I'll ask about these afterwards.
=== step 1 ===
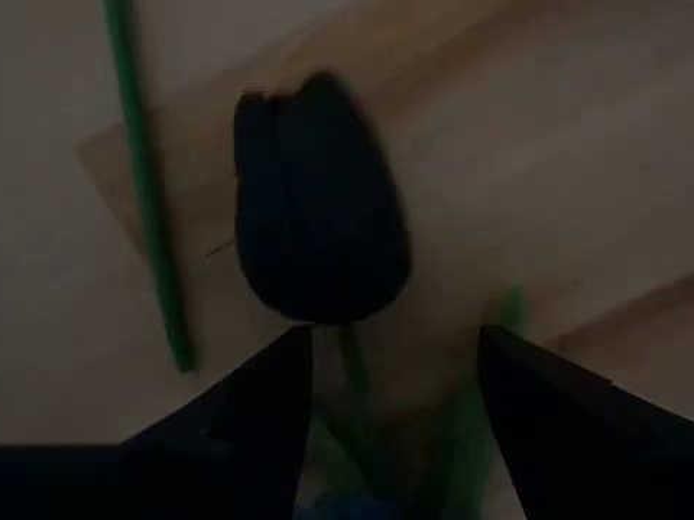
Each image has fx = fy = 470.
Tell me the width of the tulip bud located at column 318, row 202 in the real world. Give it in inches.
about 1.4 inches

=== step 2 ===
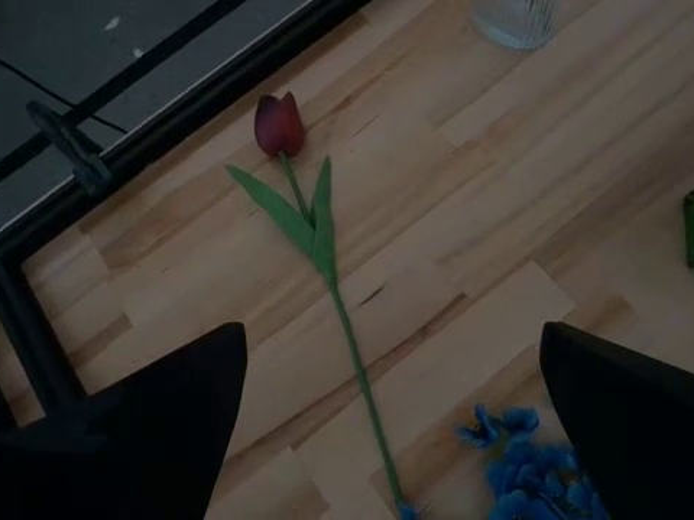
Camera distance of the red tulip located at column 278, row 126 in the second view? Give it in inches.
about 13.6 inches

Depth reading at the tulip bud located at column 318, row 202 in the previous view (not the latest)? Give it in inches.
about 3.9 inches

